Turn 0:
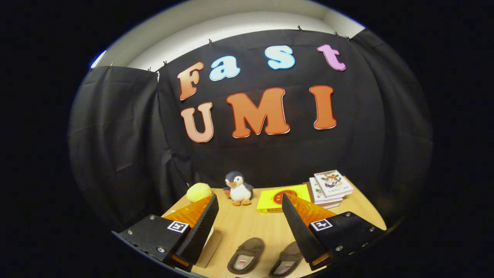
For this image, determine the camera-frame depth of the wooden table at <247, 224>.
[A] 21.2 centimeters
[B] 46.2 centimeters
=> B
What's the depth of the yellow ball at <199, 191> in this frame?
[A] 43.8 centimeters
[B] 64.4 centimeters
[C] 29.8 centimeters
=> B
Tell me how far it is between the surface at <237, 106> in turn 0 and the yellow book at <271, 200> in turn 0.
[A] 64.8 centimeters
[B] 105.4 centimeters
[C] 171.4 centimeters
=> A
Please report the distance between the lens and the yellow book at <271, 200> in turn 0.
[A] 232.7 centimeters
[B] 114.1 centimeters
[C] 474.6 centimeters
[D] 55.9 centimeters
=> D
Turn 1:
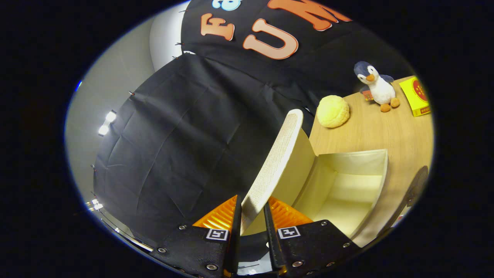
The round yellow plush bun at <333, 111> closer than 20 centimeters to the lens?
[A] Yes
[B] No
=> B
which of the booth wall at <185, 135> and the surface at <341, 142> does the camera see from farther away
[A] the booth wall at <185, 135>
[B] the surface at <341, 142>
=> A
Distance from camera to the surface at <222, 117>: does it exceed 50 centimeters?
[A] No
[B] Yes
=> B
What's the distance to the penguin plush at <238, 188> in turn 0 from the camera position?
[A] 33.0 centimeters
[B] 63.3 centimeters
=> B
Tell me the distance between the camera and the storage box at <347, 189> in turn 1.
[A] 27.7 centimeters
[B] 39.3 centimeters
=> A
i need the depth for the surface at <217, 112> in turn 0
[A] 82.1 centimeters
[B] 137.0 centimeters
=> A
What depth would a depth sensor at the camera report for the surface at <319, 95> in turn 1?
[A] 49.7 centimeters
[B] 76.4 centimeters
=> B
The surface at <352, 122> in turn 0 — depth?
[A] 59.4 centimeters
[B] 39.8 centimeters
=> A
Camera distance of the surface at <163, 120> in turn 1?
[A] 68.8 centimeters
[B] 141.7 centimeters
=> A
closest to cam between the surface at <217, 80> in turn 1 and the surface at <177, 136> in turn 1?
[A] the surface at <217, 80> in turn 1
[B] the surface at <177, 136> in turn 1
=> B
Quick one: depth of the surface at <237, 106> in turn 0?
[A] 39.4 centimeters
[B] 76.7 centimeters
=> B
